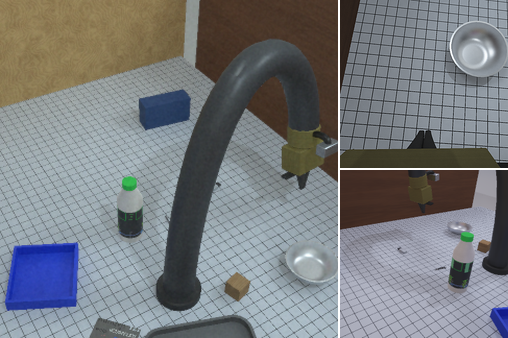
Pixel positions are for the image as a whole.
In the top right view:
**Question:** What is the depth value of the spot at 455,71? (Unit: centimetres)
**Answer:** 21.2 cm

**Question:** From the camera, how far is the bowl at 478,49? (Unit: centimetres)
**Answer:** 21.3 cm

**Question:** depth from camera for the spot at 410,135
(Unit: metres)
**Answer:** 0.198 m

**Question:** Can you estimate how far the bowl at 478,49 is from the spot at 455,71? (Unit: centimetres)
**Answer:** 7.0 cm

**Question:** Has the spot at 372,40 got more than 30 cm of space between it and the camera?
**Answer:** no

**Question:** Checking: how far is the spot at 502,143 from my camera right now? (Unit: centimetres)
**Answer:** 18.8 cm

